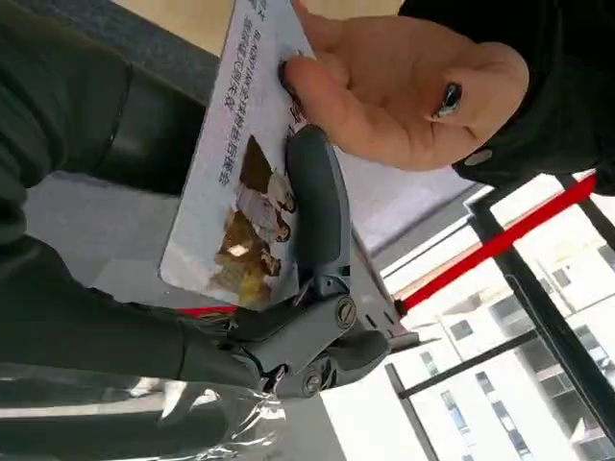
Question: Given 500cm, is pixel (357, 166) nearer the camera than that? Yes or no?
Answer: Yes

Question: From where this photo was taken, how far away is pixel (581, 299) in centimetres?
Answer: 289cm

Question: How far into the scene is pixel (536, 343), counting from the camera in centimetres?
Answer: 309cm

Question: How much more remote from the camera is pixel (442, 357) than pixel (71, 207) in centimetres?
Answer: 190cm

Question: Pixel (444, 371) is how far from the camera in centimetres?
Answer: 353cm

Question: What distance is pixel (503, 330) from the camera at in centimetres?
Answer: 328cm

